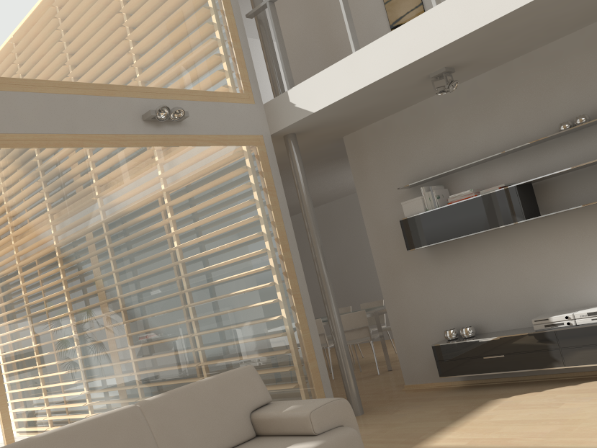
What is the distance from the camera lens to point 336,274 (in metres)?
12.1

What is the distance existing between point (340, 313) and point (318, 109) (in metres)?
4.62

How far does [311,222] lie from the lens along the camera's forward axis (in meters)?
5.99

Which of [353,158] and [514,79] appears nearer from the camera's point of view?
[514,79]

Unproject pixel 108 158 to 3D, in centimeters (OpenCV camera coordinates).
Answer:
(-140, -49, 473)

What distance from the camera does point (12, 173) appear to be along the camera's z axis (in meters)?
4.21

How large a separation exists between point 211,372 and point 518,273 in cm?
276

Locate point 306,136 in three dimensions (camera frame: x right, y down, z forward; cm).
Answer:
(8, -87, 636)

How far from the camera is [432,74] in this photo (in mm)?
5218

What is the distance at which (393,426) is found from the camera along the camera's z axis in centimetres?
513

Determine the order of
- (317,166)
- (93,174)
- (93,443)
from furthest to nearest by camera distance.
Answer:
(317,166)
(93,174)
(93,443)

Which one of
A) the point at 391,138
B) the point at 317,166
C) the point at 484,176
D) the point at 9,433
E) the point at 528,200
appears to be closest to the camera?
the point at 9,433

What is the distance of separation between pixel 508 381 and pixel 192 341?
286cm

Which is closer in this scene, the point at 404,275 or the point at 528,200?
the point at 528,200

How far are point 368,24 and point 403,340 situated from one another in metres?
3.20

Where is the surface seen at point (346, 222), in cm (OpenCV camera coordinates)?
(89, -2, 1182)

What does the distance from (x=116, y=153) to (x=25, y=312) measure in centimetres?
136

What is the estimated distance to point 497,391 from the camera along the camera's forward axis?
215 inches

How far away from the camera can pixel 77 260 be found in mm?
4372

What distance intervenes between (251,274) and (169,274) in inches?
31.8

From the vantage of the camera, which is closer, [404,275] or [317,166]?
[404,275]

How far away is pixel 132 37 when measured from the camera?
5140 mm

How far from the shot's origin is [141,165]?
16.1 ft
